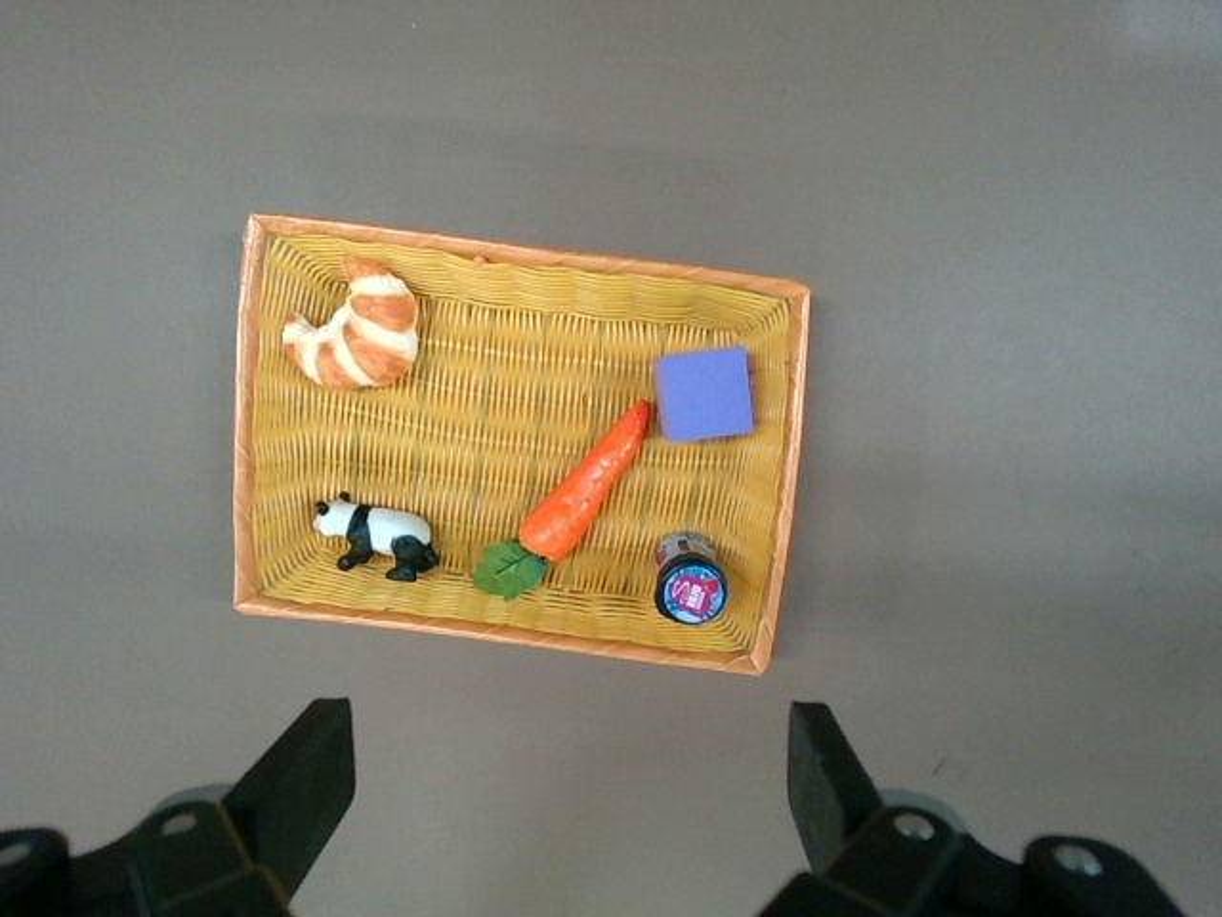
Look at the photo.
<question>how wide the tray is?
Options: 27.6 cm | 93.2 cm | 50.7 cm | 15.0 cm</question>
<answer>27.6 cm</answer>
<question>What is the real-world size of the tray at its longest?
Options: 39.8 cm | 25.8 cm | 94.5 cm | 61.3 cm</question>
<answer>39.8 cm</answer>
<question>Straight-line distance, the toy croissant at (x=367, y=344) to the tray at (x=541, y=339)?
Options: 12.8 cm | 8.4 cm</question>
<answer>12.8 cm</answer>
<question>Tell me how far into the scene the tray sits, measured from the camera.
Options: 57.1 cm | 89.8 cm</question>
<answer>57.1 cm</answer>
